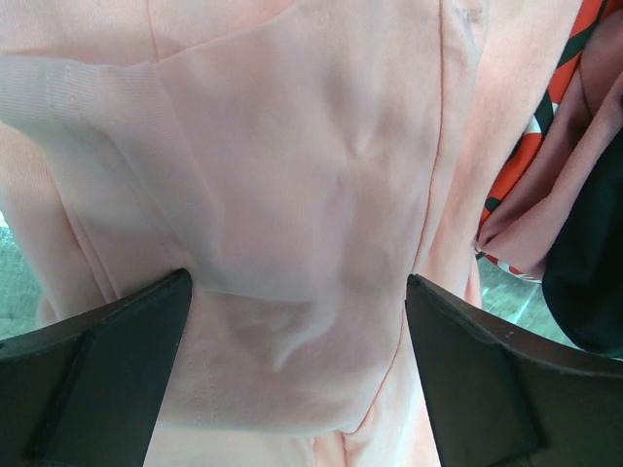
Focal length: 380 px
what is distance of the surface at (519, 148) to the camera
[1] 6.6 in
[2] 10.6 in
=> [1] 6.6 in
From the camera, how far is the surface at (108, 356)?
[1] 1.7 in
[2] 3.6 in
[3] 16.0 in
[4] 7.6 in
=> [2] 3.6 in
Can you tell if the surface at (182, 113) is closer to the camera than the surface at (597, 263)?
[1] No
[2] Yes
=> [2] Yes
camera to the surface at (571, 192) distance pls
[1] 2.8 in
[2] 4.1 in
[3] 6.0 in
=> [3] 6.0 in
